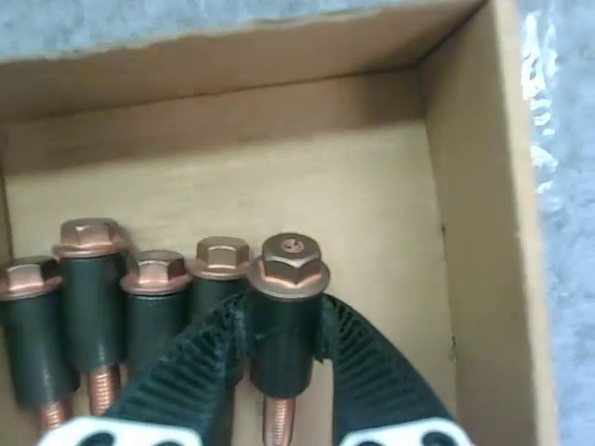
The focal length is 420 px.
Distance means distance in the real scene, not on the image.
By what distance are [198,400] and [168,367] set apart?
0.041ft

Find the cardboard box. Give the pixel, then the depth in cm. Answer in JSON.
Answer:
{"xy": [465, 186], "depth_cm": 12.0}

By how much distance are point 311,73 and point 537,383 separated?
0.105 m

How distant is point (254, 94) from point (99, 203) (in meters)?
0.064

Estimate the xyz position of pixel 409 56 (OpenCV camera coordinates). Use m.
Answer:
(0.031, -0.051, 0.128)

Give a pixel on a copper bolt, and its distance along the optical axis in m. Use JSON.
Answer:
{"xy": [290, 321], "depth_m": 0.107}

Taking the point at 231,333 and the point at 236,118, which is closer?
the point at 231,333

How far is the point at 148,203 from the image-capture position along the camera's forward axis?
0.467 ft

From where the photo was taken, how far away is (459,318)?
14.0cm

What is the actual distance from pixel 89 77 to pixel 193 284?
6.4 cm

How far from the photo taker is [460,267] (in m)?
0.133

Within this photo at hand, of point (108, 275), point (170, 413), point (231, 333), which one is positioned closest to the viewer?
point (170, 413)

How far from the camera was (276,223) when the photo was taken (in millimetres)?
143

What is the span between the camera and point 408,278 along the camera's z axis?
5.71 inches

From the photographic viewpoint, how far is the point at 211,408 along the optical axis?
0.081 m

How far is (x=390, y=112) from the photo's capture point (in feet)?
0.459

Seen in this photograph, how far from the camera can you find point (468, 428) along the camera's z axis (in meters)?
0.147

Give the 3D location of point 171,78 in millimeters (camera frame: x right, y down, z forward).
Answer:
(-38, -41, 118)
